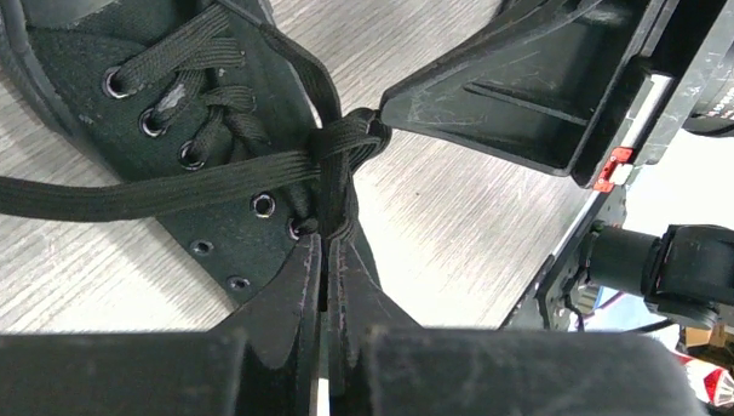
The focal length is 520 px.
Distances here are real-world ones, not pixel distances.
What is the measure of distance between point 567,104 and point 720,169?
26.03 inches

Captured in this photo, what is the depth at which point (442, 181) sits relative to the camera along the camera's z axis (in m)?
0.354

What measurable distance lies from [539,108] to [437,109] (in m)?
0.039

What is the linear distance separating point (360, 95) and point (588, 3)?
12.7 cm

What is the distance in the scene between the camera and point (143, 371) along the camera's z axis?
0.032 m

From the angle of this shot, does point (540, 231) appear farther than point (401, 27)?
Yes

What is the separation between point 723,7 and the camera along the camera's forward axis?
0.171 metres

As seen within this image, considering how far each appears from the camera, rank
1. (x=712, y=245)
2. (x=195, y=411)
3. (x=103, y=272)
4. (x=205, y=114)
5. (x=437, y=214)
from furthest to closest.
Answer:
(x=712, y=245), (x=437, y=214), (x=103, y=272), (x=205, y=114), (x=195, y=411)

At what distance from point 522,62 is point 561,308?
1.255ft

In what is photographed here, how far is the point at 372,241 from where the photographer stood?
31.1 cm

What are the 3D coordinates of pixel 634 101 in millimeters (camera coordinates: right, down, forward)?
(94, -38, 190)

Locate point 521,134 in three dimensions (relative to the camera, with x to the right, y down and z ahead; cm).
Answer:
(6.4, -3.1, 22.1)

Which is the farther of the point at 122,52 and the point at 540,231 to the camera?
the point at 540,231

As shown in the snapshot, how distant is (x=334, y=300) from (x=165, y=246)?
140 millimetres

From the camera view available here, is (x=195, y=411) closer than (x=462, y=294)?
Yes

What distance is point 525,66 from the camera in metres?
0.204

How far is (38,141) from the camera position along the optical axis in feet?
0.553

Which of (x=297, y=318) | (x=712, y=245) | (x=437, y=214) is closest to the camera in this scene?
(x=297, y=318)

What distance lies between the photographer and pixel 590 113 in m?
0.203

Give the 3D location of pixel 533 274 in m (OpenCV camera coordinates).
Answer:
(0.152, 0.061, 0.495)

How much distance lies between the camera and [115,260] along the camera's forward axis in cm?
19.8

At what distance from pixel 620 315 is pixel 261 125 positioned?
63.4 centimetres

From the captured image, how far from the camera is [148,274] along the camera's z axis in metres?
0.210
